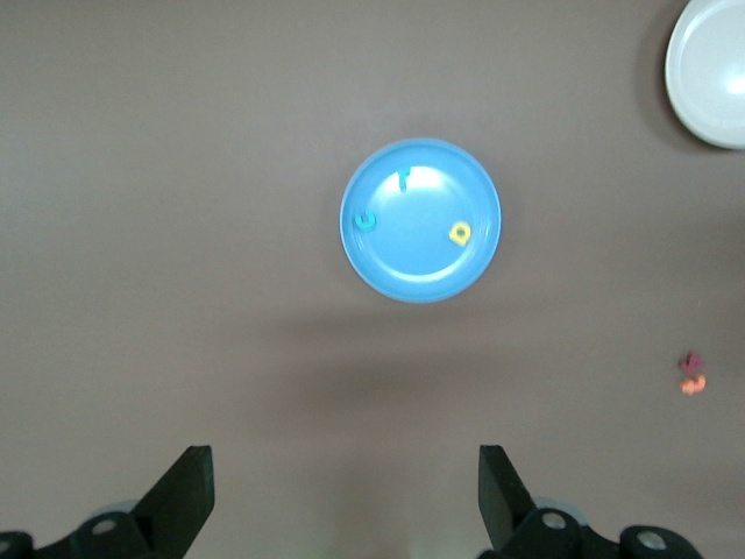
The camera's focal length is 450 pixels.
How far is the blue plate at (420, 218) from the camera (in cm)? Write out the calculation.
Actual span: about 19.9 cm
Opposite edges: (420, 139), (420, 302)
Apparent span = 302 - 139 = 163 px
Depth = focal length * actual span / apparent span = 450 * 19.9 / 163 = 54.9 cm
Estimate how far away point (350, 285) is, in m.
0.593
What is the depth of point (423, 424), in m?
0.623
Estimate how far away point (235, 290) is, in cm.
59.7
